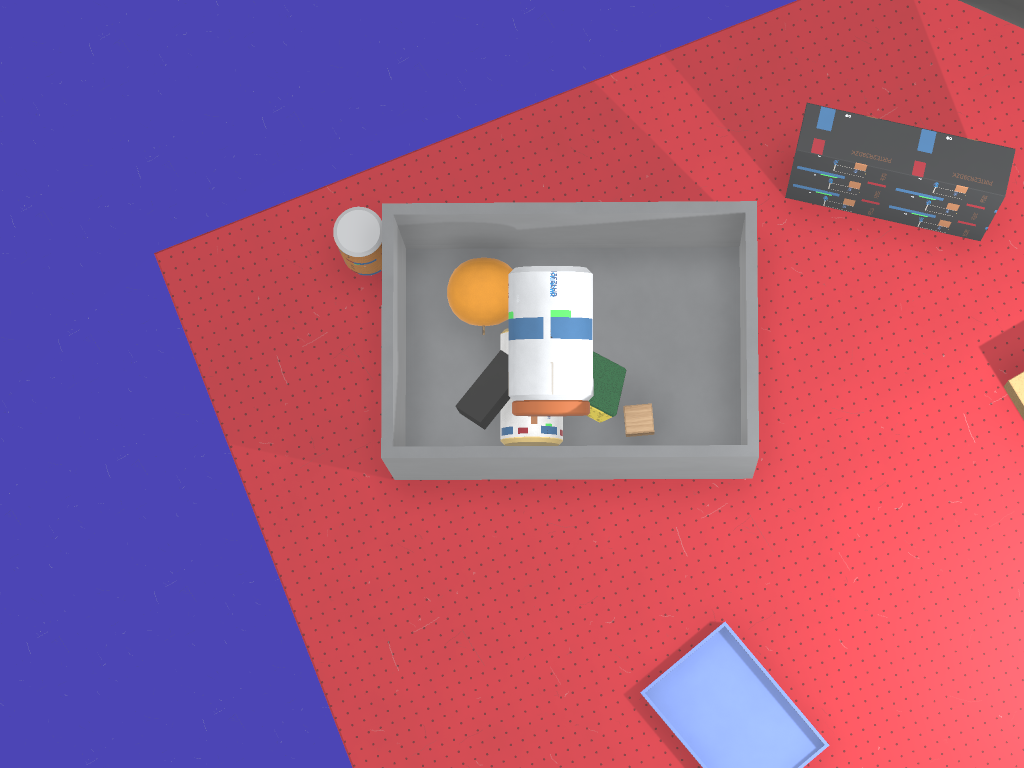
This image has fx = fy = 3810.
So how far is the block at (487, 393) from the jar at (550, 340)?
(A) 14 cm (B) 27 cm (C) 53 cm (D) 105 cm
A

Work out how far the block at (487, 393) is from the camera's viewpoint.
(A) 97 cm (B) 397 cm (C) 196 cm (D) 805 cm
B

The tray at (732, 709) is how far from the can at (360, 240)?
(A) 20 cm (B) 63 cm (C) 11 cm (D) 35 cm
B

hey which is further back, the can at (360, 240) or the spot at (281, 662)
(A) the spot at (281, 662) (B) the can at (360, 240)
A

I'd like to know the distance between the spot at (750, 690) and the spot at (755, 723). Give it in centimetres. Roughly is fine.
3 cm

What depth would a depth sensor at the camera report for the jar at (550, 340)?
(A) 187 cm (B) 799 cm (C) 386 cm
C

